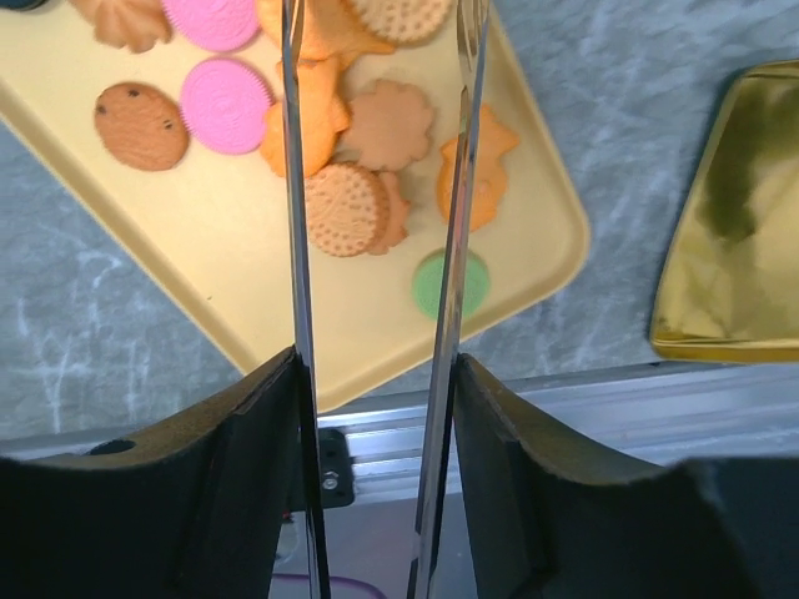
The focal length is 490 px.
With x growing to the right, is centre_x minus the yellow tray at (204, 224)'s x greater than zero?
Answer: yes
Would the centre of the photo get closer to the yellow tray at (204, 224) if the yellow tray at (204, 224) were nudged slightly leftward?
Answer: no
